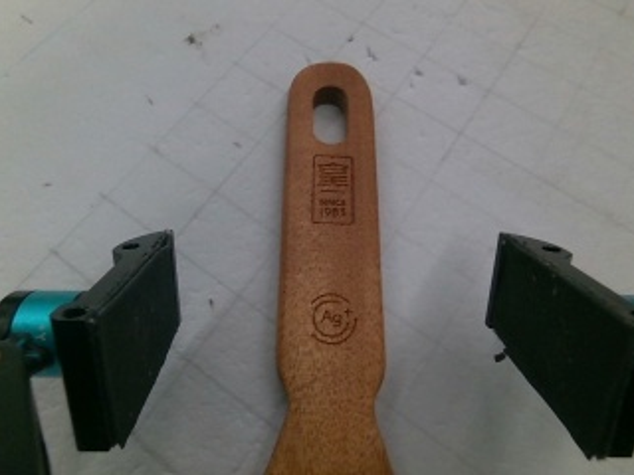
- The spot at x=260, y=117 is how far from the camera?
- That's 131 millimetres.
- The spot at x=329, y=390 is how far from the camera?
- That's 96 millimetres.
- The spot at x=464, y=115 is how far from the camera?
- That's 137 millimetres.
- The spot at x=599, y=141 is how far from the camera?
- That's 137 millimetres.
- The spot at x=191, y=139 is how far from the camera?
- That's 127 millimetres.
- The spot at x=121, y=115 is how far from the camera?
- That's 128 millimetres.
